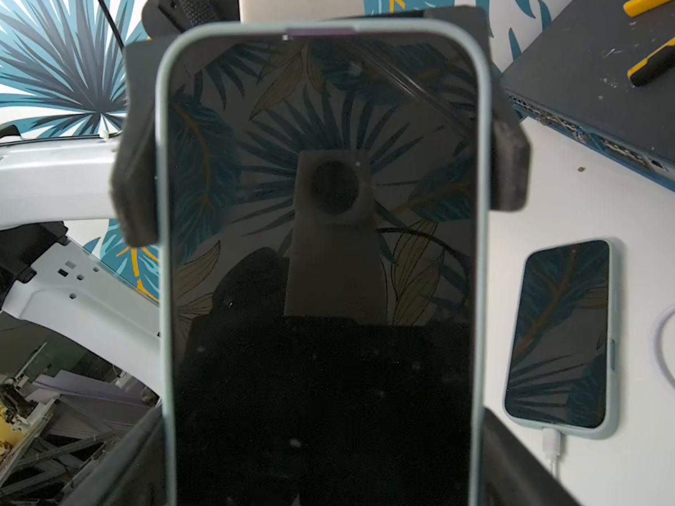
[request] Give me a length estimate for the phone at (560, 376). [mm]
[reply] 148
